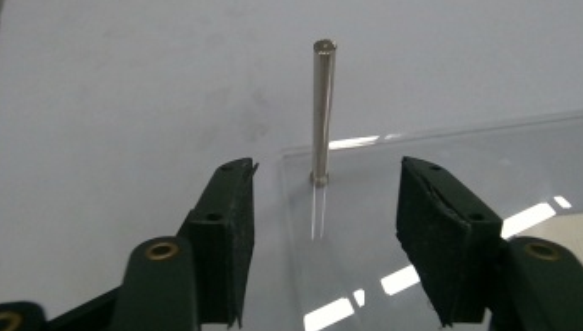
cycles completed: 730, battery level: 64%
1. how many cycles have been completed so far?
730 cycles have been completed.
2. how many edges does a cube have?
a cube has 12 edges.
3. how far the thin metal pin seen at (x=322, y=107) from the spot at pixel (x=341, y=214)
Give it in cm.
5.0
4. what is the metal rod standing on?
a clear, shiny sheet
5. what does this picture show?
a robot gripper's two black fingers are open on either side of an upright metal rod on a clear, shiny sheet.
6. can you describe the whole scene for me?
two dark gripper fingers reach in from the bottom of the view, with a gap between them. past them, a shiny metal rod stands upright near the corner of a clear sheet that has bright reflections on it. the surface around it is plain and greyish.
